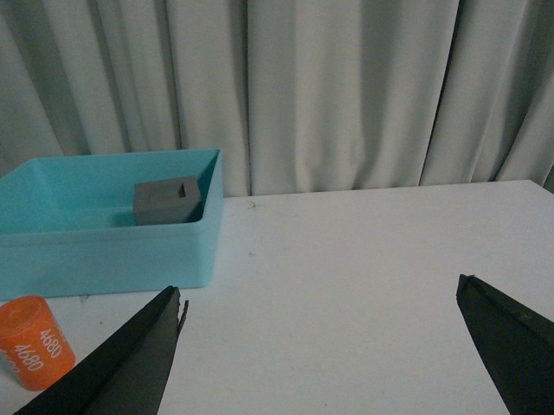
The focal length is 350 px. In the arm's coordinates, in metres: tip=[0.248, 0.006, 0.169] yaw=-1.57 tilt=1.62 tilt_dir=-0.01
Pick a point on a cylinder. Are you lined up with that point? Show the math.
Cylinder: pixel (32, 341)
Going straight down, the gripper lands: below the image
Offset right in the image ≈ -0.226 m
Offset up in the image ≈ 0.131 m
Image right, in the arm's axes = (cos(yaw), sin(yaw)) = (cos(-1.57), sin(-1.57)) = (0.001, -1.000)
Image up, in the arm's axes = (-sin(yaw), cos(yaw)) = (1.000, 0.001)
Move = offset right × image right + offset up × image up = -0.226 × (0.001, -1.000) + 0.131 × (1.000, 0.001) = (0.131, 0.226) m
New position = tip + move = (0.248, 0.006) + (0.131, 0.226) = (0.379, 0.232) m
Distance to move = √(0.131² + 0.226²) = 0.261 m
Lined up (within 0.02 m)? 0.261 ≥ 0.02, so no
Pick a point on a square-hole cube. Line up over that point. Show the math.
Square-hole cube: pixel (167, 200)
Going straight down, the gripper lands: below the image
Offset right in the image ≈ -0.161 m
Offset up in the image ≈ 0.342 m
Image right, in the arm's axes = (cos(yaw), sin(yaw)) = (cos(-1.57), sin(-1.57)) = (0.001, -1.000)
Image up, in the arm's axes = (-sin(yaw), cos(yaw)) = (1.000, 0.001)
Move = offset right × image right + offset up × image up = -0.161 × (0.001, -1.000) + 0.342 × (1.000, 0.001) = (0.342, 0.161) m
New position = tip + move = (0.248, 0.006) + (0.342, 0.161) = (0.590, 0.167) m
Distance to move = √(0.342² + 0.161²) = 0.378 m
Lined up to begin with (within 0.02 m)? 0.378 ≥ 0.02, so no
